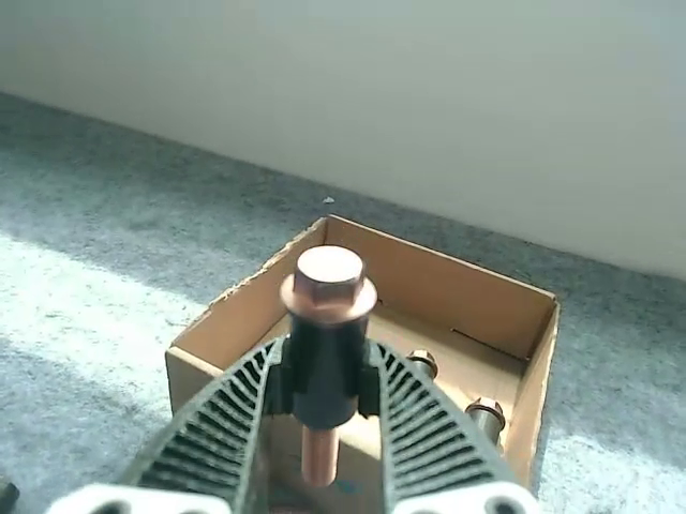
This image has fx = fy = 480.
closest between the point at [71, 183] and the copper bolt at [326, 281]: The copper bolt at [326, 281].
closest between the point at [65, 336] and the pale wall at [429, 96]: The point at [65, 336].
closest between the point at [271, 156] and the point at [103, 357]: The point at [103, 357].
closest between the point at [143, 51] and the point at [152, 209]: The point at [152, 209].
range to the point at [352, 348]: 10.8 centimetres.
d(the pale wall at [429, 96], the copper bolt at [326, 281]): 35.6 centimetres.
